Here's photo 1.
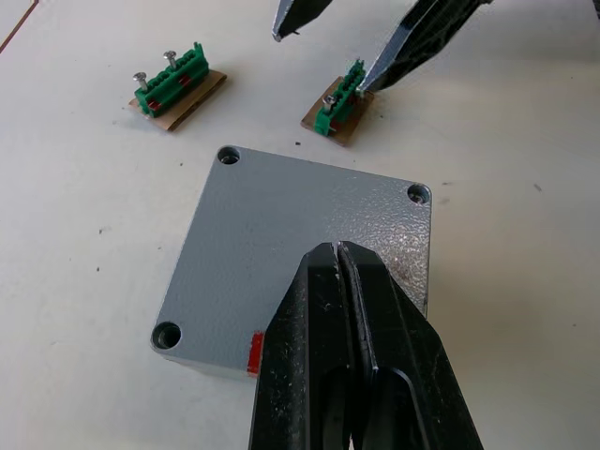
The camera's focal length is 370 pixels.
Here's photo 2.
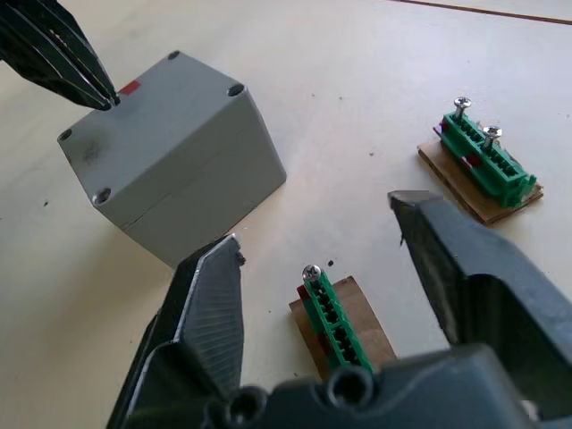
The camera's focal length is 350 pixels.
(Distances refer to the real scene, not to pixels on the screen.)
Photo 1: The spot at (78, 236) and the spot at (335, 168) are 13 centimetres apart.
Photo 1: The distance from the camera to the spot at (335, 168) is 12 centimetres.
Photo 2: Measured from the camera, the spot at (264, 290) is 14 centimetres away.
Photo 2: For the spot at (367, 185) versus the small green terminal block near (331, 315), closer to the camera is the small green terminal block near (331, 315).
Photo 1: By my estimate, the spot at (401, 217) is 12 centimetres from the camera.
